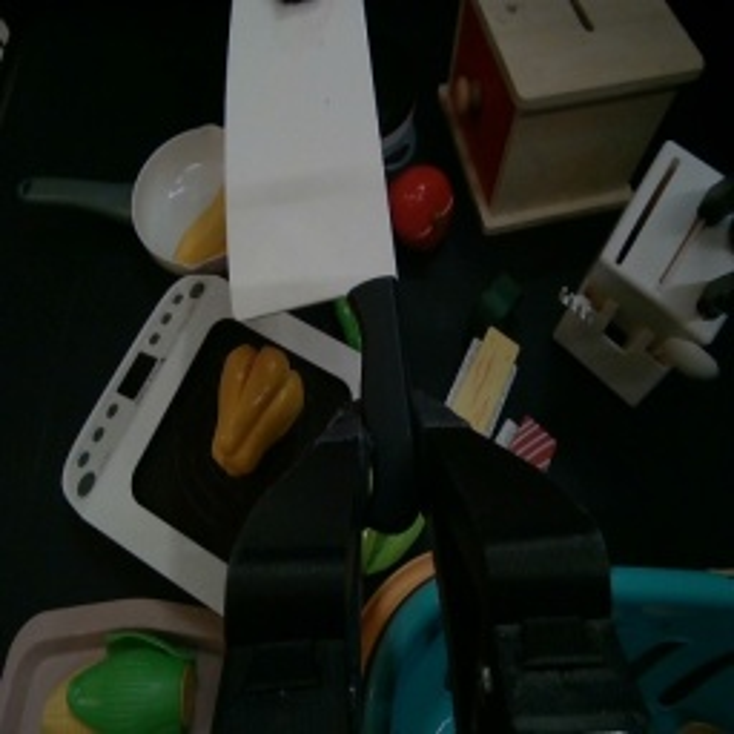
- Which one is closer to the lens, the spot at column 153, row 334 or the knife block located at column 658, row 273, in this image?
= knife block located at column 658, row 273
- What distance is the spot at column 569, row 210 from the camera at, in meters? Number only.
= 0.42
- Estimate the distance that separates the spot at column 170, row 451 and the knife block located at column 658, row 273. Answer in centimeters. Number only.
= 31
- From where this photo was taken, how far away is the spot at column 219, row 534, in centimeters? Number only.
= 27
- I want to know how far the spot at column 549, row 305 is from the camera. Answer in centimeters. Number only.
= 38
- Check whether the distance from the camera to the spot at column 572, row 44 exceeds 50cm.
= nope
